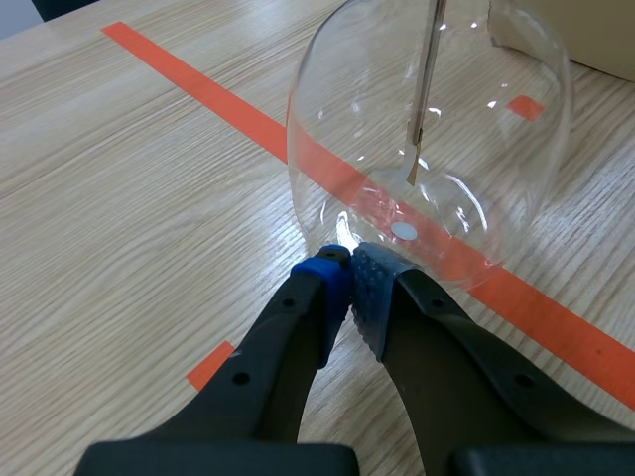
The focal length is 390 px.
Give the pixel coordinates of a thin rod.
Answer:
[424,94]

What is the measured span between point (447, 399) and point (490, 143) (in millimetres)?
166

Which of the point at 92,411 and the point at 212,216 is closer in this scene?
the point at 92,411

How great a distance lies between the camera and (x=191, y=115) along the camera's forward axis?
0.807 feet

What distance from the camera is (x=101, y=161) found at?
22.7cm

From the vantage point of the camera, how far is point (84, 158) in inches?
9.09

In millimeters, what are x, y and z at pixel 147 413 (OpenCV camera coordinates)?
(-63, 61, 141)

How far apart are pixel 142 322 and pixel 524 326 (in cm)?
15.3

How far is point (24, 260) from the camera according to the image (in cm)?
18.9

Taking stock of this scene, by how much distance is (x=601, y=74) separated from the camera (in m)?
0.233

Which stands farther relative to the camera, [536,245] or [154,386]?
[536,245]

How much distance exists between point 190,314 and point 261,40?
0.228 m

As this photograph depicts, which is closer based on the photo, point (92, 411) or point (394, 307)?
point (394, 307)

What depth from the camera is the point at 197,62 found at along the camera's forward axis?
284 mm

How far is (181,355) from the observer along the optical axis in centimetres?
15.3

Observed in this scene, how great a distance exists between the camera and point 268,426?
61 millimetres

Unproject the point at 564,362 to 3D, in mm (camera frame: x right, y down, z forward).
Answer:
(87, 42, 138)

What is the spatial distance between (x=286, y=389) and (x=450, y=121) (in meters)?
0.191
